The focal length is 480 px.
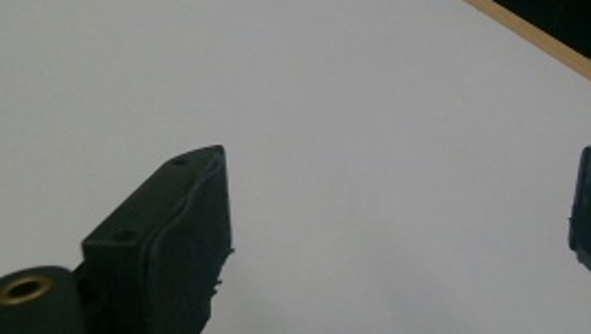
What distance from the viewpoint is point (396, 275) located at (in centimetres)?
19.8

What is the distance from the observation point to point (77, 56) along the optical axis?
261 mm

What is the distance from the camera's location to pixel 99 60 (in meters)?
0.262

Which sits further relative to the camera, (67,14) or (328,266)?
(67,14)

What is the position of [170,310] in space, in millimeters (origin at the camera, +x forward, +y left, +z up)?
(74, 18, -21)

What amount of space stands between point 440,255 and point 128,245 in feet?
0.555

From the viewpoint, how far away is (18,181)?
7.88 inches

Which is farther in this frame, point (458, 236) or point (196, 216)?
point (458, 236)

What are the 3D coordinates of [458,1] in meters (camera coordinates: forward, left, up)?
(0.425, -0.152, 0.156)

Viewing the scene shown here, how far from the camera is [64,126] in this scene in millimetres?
224

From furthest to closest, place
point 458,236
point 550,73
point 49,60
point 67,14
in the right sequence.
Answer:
point 550,73 > point 67,14 > point 49,60 > point 458,236

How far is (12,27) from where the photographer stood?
0.267 metres

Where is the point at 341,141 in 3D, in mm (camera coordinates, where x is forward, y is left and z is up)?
(251, -25, 13)

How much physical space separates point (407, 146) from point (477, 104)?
0.080m

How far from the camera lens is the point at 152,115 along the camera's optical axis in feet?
0.788

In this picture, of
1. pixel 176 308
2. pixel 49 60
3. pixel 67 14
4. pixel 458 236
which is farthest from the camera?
pixel 67 14

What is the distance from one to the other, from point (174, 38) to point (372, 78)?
0.399 feet

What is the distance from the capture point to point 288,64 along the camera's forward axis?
293mm

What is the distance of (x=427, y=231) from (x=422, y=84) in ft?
0.412

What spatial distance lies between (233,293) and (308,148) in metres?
0.088

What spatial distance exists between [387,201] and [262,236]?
0.064 meters

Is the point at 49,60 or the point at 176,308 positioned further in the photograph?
the point at 49,60

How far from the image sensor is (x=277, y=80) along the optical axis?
280 millimetres
